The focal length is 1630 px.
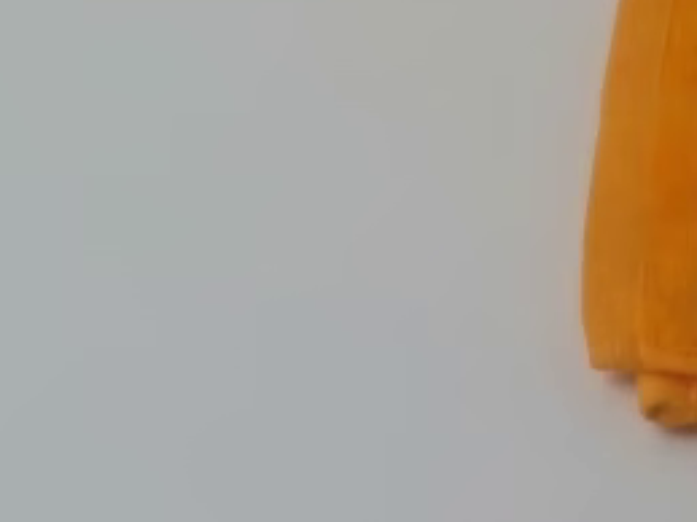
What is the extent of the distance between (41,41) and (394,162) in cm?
12.3

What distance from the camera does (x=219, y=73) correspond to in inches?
20.10

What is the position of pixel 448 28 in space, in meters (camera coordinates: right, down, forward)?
(0.032, -0.074, 0.517)

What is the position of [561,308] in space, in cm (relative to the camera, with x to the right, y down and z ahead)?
(5.9, 1.3, 45.5)

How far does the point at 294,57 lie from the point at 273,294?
8.9 centimetres

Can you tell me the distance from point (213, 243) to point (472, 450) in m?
0.099

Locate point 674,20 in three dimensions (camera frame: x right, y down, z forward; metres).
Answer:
(0.097, -0.072, 0.481)

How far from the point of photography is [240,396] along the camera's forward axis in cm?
44.4

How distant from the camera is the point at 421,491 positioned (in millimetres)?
426

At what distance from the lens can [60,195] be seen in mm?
486

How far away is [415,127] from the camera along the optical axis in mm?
494

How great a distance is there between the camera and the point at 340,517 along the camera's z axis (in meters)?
0.423

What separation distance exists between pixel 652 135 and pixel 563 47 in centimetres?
6.4

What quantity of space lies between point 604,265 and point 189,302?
0.380ft

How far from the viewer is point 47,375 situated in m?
0.451

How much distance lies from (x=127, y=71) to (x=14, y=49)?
0.038 meters

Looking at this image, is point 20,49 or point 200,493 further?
point 20,49

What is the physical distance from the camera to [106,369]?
0.451 meters

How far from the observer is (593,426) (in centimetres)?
43.3
